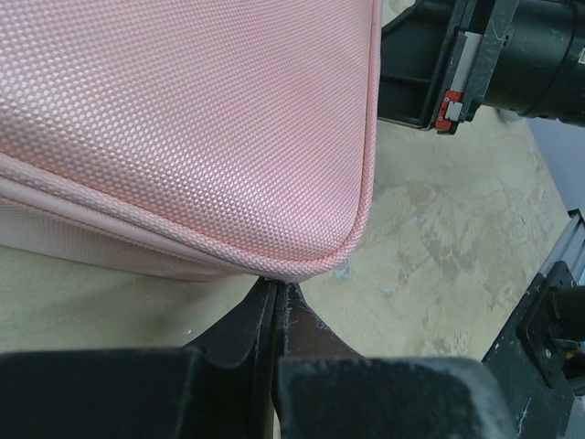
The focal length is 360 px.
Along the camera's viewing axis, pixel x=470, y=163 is 16.7 inches out.
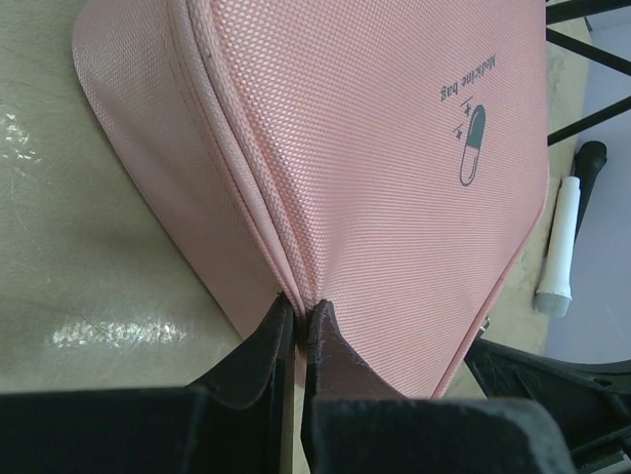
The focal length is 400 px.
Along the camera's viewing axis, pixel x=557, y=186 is 25.8 inches out.
